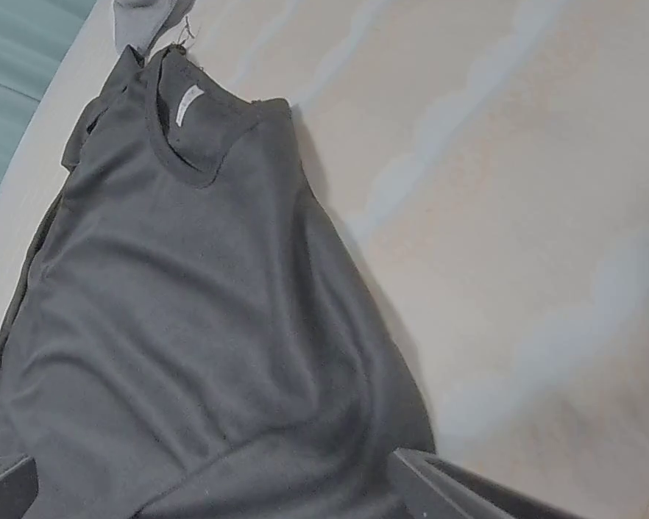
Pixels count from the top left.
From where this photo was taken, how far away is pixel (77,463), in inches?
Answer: 8.0 in
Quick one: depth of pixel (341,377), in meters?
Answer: 0.127 m
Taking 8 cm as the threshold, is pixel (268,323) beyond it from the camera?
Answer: yes
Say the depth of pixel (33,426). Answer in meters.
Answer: 0.261 m
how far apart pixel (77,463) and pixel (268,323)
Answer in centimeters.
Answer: 18.9 cm
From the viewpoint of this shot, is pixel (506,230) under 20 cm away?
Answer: yes
